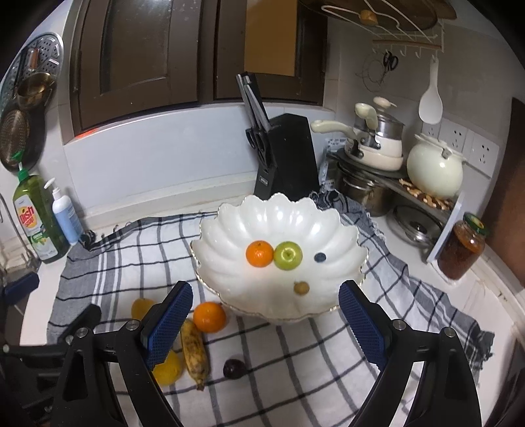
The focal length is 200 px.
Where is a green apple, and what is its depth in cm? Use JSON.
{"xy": [288, 255], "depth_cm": 32.6}
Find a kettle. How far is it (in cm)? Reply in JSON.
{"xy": [435, 168], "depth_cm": 31.7}
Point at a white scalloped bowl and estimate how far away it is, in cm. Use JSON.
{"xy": [279, 217], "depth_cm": 43.0}
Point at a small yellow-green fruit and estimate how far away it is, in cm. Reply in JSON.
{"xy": [301, 288], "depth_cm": 30.9}
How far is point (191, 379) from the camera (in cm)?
19.2
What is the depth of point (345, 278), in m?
0.306
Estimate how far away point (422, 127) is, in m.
0.416
